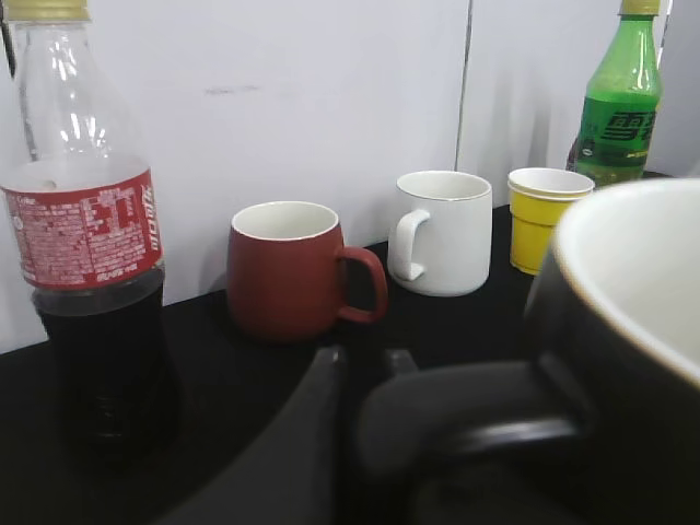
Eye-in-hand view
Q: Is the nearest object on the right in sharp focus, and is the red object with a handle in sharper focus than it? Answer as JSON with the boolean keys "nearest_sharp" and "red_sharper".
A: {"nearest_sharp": false, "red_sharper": true}
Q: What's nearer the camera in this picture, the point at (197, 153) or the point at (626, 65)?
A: Looks like the point at (197, 153).
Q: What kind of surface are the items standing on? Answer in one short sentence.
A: They are standing on a flat black surface.
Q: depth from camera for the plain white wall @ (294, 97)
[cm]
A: I'd say 44 centimetres.
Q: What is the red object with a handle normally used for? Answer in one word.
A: Drinking
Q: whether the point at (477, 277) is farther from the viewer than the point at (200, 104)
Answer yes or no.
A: yes
